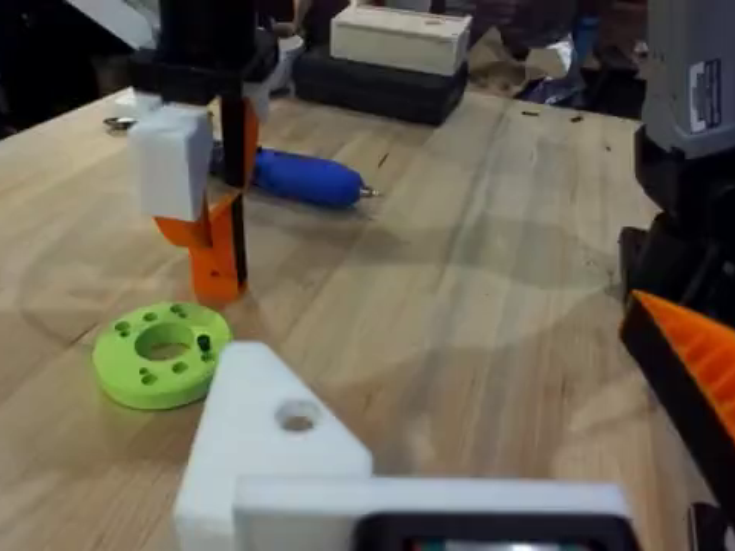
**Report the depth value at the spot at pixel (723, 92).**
roughly 14.4 in

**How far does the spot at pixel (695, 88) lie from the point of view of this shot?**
roughly 14.3 in

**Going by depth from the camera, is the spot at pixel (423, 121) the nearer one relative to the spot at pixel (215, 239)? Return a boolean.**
false

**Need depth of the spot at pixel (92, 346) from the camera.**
roughly 15.5 in

